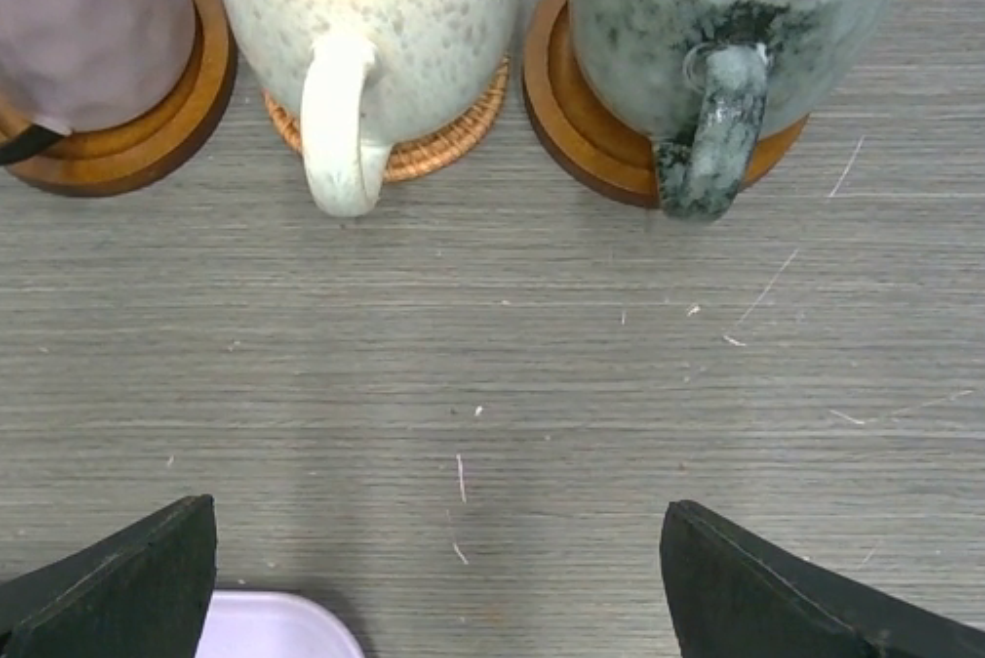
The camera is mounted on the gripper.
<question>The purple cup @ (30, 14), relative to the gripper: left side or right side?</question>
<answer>Left for the purple cup @ (30, 14).</answer>
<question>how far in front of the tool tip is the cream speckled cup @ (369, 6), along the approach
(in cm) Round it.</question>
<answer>Around 14 cm forward.</answer>
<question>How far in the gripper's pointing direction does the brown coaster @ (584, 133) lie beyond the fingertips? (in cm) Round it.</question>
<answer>18 cm forward.</answer>
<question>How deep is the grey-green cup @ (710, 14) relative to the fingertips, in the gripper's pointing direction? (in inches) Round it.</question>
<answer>About 5 in, forward only.</answer>
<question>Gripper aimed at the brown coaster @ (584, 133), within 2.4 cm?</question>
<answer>no</answer>
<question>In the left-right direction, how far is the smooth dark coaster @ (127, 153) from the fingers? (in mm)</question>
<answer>Best guess: 117 mm to the left.</answer>
